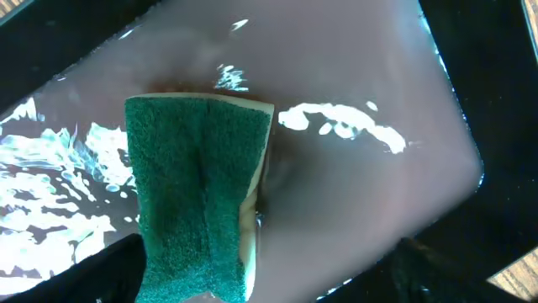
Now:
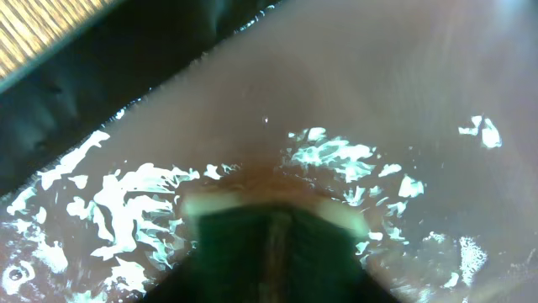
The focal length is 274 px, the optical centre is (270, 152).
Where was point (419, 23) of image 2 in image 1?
out of view
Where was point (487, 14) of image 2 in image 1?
out of view
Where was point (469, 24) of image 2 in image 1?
out of view
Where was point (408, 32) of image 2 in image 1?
out of view
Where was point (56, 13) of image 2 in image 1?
out of view
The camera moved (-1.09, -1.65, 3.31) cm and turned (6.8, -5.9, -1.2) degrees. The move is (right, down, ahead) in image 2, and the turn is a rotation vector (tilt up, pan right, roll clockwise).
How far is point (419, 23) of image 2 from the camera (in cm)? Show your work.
Same point in image 1: out of view, so can't triangulate
Depth by eye ≈ 8.7 cm
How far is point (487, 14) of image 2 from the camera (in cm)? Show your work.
Same point in image 1: out of view, so can't triangulate
Depth by eye ≈ 8.7 cm
